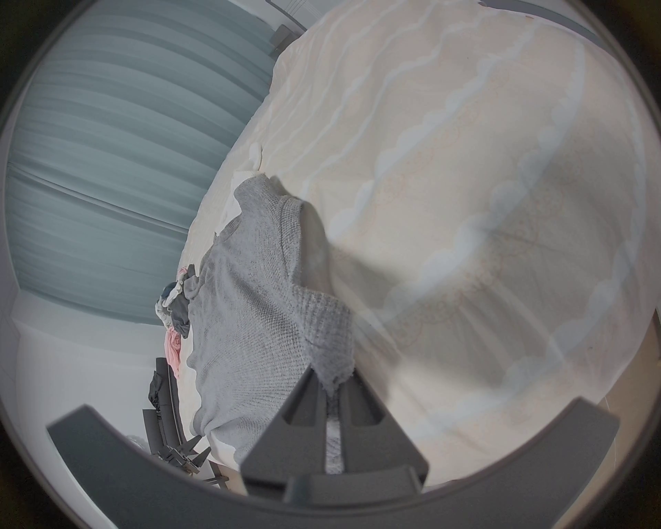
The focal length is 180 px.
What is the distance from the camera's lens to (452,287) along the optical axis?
0.281 ft

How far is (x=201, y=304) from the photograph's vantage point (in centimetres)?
34.4

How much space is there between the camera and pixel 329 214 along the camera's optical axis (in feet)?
0.518

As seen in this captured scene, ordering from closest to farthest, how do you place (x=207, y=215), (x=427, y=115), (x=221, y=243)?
(x=427, y=115) < (x=221, y=243) < (x=207, y=215)

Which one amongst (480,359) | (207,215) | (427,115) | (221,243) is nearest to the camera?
(480,359)

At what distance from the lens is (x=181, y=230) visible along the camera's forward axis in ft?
4.282

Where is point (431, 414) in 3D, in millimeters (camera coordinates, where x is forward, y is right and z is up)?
(77, 60, -89)

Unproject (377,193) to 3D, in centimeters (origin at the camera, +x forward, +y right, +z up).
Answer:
(12.6, 3.6, 5.3)

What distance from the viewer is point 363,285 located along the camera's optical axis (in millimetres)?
124

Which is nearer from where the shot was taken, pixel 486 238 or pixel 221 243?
pixel 486 238

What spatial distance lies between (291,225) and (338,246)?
1.75 inches

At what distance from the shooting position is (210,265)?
1.147 ft

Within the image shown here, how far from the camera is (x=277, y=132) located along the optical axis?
29.9 cm

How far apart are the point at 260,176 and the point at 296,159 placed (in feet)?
0.186

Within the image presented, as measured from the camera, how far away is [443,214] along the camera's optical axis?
0.305ft

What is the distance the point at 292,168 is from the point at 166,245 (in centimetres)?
182.1

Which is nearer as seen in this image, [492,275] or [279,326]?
[492,275]

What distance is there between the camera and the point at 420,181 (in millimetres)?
104

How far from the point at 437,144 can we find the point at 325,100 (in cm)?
21.6

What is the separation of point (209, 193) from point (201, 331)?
919 mm

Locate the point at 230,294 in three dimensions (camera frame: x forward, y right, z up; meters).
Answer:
(0.221, -0.136, -0.042)

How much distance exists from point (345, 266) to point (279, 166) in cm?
21.4

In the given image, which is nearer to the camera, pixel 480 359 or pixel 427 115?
pixel 480 359
